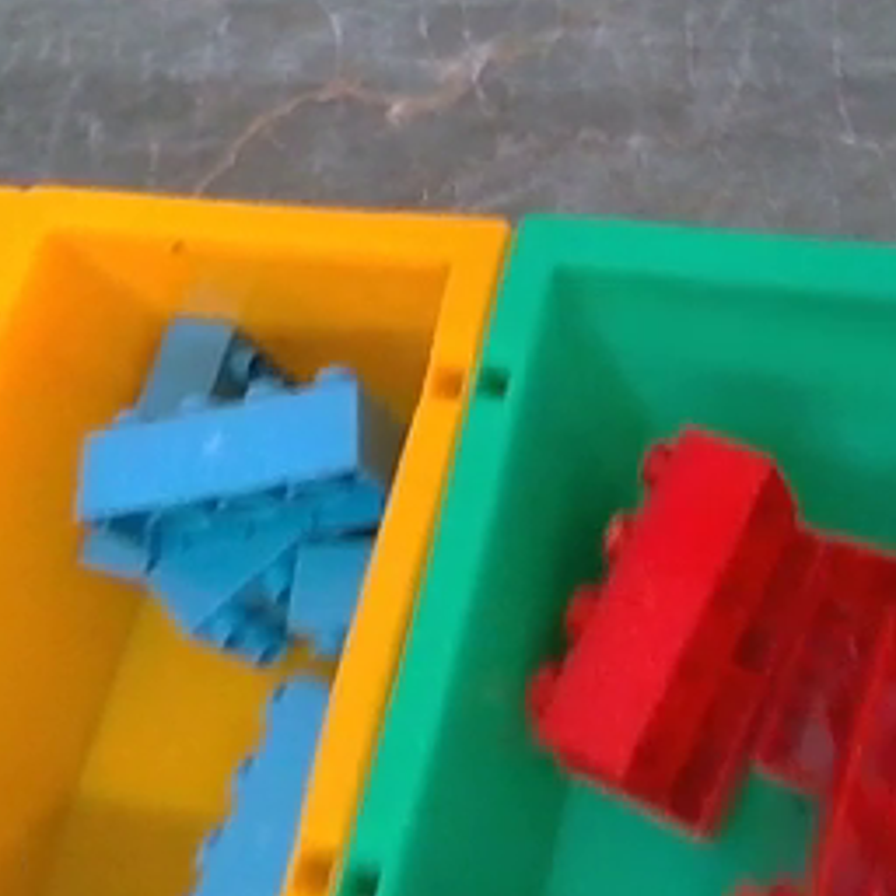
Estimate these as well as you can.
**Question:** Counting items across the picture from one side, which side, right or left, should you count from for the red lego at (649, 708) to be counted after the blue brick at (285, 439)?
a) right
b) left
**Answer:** b)

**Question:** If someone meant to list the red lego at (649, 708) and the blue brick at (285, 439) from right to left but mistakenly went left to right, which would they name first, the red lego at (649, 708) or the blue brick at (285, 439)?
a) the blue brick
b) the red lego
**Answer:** a)

